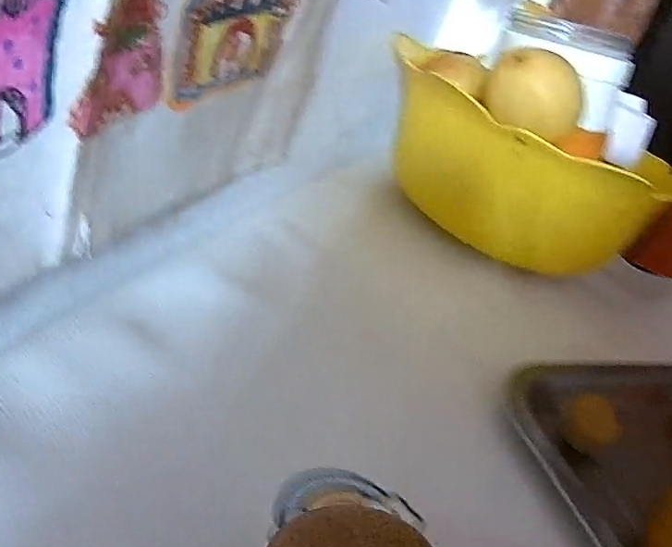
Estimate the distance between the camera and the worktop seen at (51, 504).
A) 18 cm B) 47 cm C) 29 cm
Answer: A
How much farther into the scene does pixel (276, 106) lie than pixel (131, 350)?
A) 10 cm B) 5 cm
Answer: A
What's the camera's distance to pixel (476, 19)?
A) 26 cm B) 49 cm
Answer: B
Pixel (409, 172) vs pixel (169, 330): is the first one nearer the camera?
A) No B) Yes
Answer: A
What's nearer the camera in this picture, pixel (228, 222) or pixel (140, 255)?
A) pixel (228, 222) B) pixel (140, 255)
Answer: B
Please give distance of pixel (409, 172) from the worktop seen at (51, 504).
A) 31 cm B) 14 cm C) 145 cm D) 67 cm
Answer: A
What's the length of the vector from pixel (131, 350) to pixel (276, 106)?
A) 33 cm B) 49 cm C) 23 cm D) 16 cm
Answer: D
